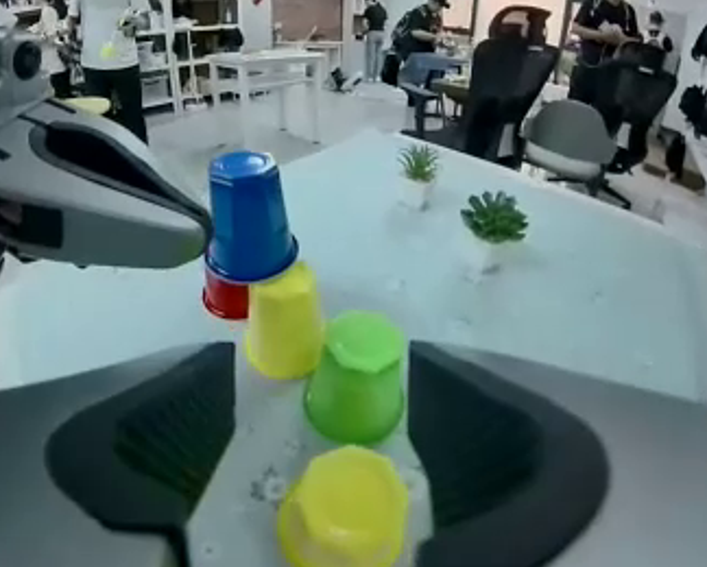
- depth reading for the surface at (507, 177): 56 cm
- depth reading for the surface at (232, 129): 289 cm
- depth reading for the surface at (481, 110): 123 cm
- depth reading for the surface at (330, 258): 38 cm
- depth reading for the surface at (304, 118): 320 cm
